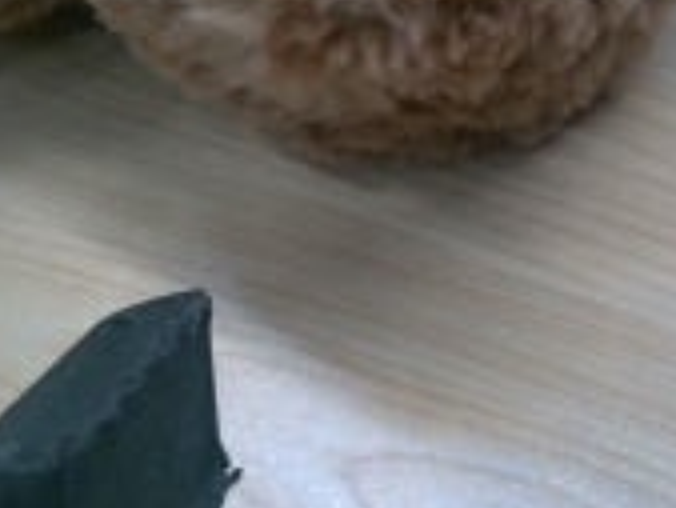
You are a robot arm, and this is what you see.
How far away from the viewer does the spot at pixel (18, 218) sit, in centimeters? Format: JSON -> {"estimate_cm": 19.5}
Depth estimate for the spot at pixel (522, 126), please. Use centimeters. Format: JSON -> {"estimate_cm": 17.2}
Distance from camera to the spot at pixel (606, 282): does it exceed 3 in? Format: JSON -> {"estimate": true}
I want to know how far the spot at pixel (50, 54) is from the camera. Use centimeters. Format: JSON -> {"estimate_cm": 24.3}
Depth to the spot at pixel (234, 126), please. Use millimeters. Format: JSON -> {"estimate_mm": 204}
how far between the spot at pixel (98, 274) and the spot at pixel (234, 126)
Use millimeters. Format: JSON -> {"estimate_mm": 49}
